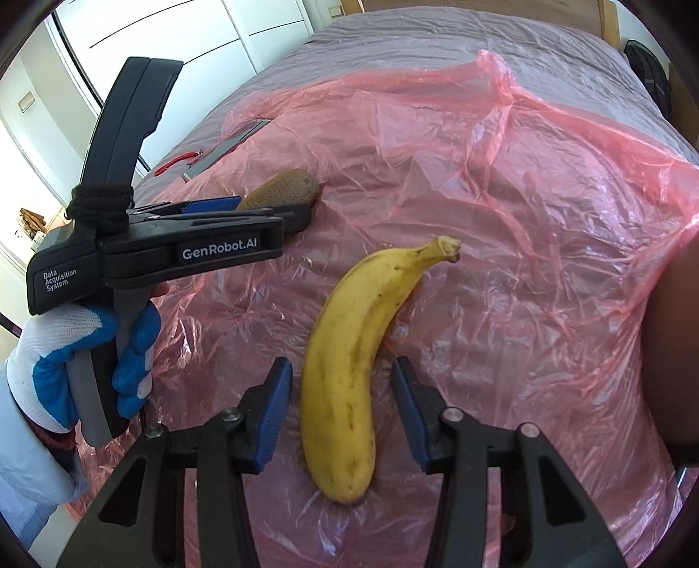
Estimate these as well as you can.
The estimated distance from the long yellow banana at (350,376) to the surface at (522,306) is 8.3 cm.
The z-distance from the camera to the long yellow banana at (350,376) is 10.5 cm.
The surface at (396,491) is at a depth of 9.3 cm.
